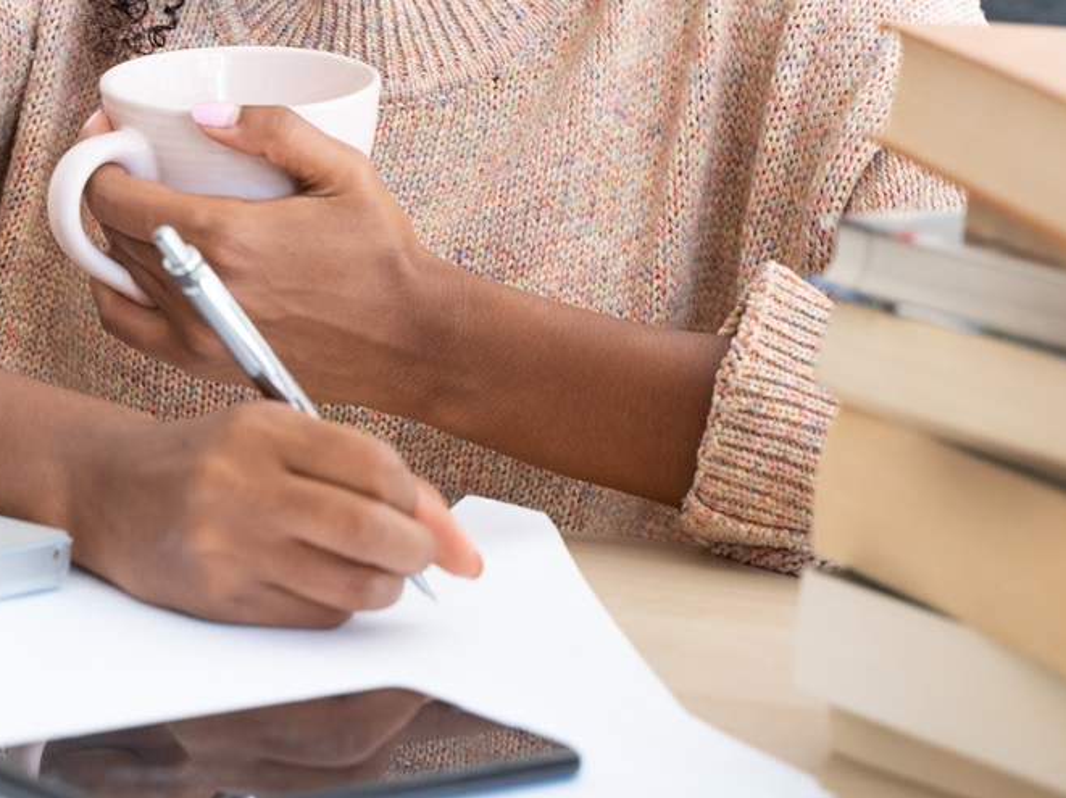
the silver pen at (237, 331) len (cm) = 13.7
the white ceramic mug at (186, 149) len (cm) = 11.7
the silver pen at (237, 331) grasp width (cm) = 1.1
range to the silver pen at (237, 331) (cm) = 88.0
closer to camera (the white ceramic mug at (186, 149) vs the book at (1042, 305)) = book
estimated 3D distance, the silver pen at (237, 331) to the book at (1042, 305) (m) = 0.252
